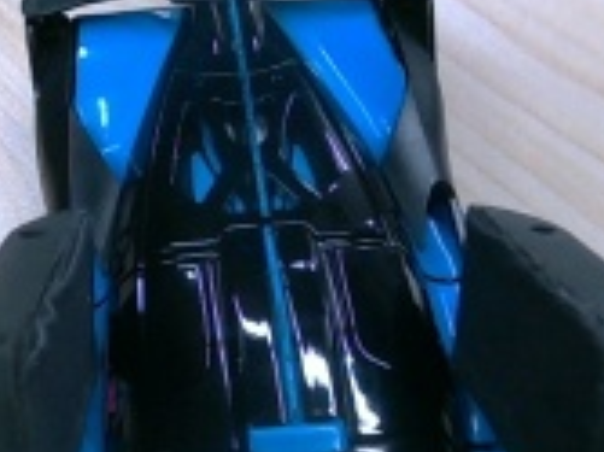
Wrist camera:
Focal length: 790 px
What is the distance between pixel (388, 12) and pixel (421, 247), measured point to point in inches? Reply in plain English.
About 1.6 inches, straight-line.
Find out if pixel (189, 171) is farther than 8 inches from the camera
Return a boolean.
false
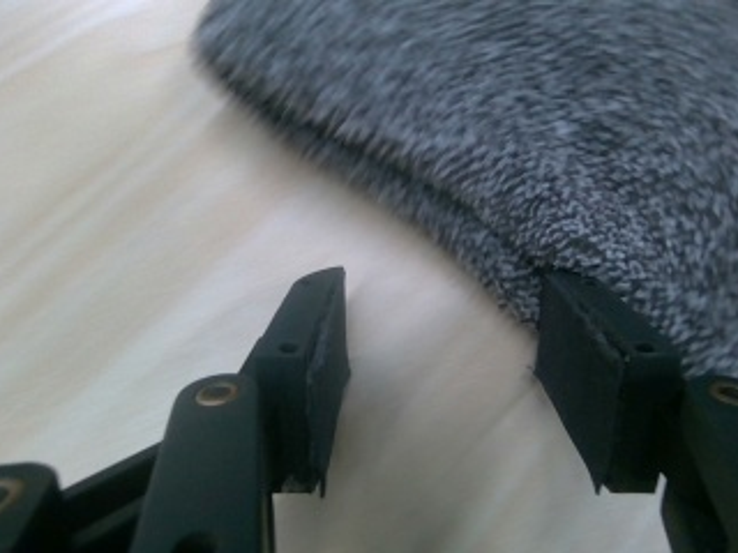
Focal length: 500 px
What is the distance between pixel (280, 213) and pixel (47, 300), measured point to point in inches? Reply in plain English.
About 2.2 inches, straight-line.
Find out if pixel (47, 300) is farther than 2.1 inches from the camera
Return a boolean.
true
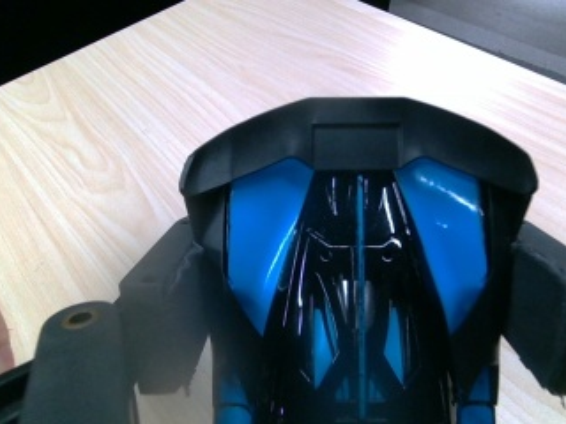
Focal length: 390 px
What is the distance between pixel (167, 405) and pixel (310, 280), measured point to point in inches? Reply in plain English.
About 7.2 inches, straight-line.
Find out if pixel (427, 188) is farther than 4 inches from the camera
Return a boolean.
false
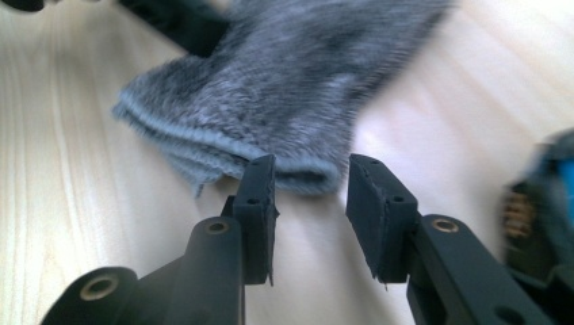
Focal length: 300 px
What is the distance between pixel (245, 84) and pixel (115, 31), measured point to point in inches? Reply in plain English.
About 5.1 inches, straight-line.
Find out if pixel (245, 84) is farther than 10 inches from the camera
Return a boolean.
false
